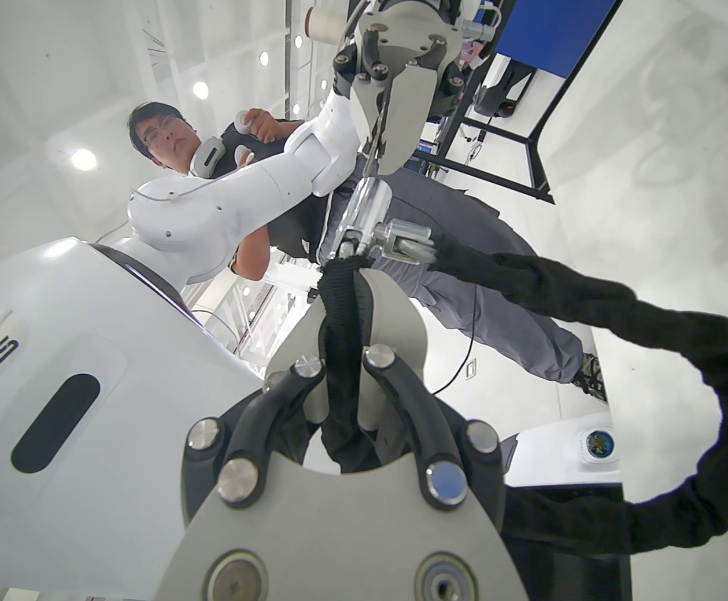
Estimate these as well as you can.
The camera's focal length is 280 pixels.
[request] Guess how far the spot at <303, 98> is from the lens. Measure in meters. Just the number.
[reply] 4.390
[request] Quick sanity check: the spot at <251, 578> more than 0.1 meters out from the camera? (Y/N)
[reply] N
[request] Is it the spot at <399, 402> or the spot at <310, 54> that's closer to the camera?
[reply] spot at <399, 402>
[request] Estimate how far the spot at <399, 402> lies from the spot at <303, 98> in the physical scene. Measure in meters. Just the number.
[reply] 5.565
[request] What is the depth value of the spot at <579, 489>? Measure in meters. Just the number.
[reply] 0.493
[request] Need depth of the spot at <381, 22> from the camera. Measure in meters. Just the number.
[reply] 0.173
